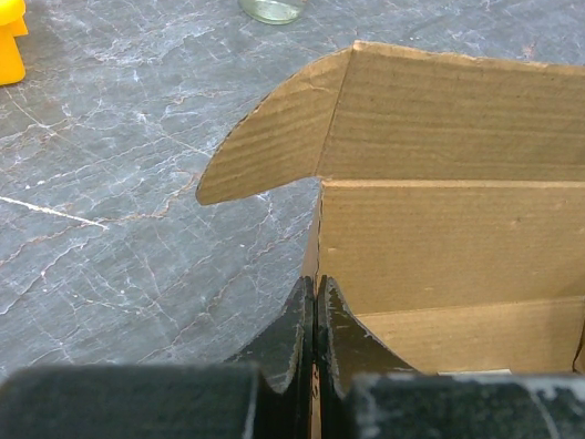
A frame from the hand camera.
Depth comparison of point (303,161) and point (17,235): the farther is point (17,235).
The distance from the camera to point (62,198) is 26 centimeters.
Of point (510,338) and point (416,228), the one farther from the camera is point (510,338).
Comparing point (531,216) with point (394,99), the nearer to the camera is point (394,99).
Point (303,161) and point (510,338) sit about 18 centimeters from each other.
As the crow flies, point (17,235) to point (531,216) is 25 centimeters.
